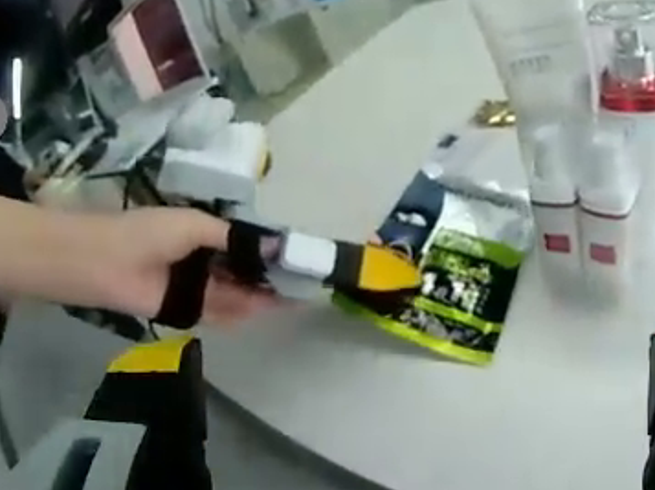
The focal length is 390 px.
For this image, determine the depth of the white tube at <532, 57>. Report lengths in centimeters. No need to be exact. Just the number. Answer: 16
What depth does the camera see the point at <448, 281> at, in centimeters? No need to be exact. Just the number. Answer: 27
What distance separates the red collar at <628, 107> from the camera, in centimeters? No need to be exact. Just the number. Answer: 13
depth from camera for the point at <199, 162>
Report lengths in centimeters. No need to be exact. Just the number. Answer: 23
For this image, determine the depth of the point at <454, 89>. Report lengths in centimeters. No need to be exact. Just the number. Answer: 50
Which is farther away in this picture, the point at <358, 32> or the point at <155, 77>? Answer: point at <358, 32>
